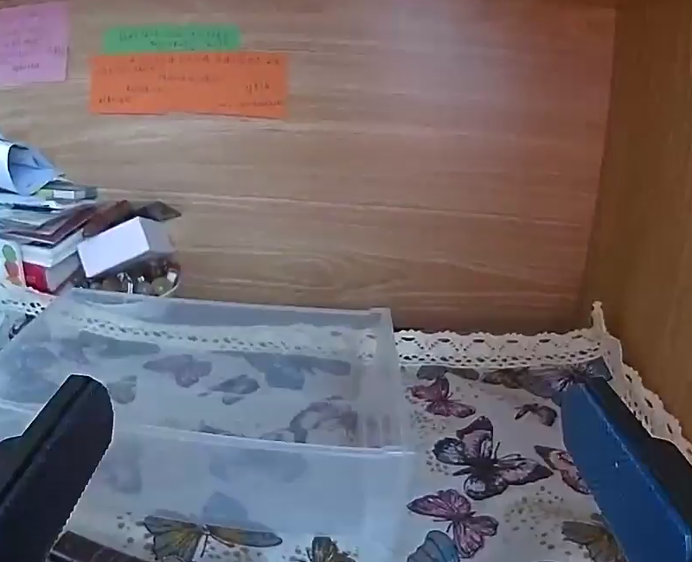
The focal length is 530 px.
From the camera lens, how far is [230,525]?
0.280 meters

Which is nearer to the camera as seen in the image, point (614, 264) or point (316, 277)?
point (614, 264)

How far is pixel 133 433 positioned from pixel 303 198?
314 millimetres

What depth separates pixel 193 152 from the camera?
499 millimetres

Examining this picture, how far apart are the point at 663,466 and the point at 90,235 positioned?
475 millimetres

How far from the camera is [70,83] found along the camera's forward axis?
473mm

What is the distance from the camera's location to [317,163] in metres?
0.499

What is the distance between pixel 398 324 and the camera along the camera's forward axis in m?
0.556

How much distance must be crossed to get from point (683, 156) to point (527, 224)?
0.195 metres

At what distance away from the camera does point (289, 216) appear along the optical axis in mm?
519

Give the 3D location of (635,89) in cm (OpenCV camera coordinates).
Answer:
(25.9, -16.5, 40.2)

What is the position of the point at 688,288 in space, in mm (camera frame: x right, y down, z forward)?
(244, 10, 324)

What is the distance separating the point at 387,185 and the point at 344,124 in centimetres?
7.1

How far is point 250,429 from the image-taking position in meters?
0.367

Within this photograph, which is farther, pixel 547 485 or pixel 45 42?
pixel 45 42

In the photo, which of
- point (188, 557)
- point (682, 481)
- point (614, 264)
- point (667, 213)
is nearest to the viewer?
point (682, 481)

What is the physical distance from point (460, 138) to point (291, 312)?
0.235 meters

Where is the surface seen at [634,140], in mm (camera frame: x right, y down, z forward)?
(255, -119, 409)

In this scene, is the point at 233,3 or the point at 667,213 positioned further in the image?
the point at 233,3

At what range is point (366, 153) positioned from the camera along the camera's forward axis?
1.621ft

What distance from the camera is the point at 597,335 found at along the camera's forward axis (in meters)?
0.452

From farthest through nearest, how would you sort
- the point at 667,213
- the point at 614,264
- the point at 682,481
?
the point at 614,264
the point at 667,213
the point at 682,481

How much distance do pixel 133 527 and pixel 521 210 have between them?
1.423ft
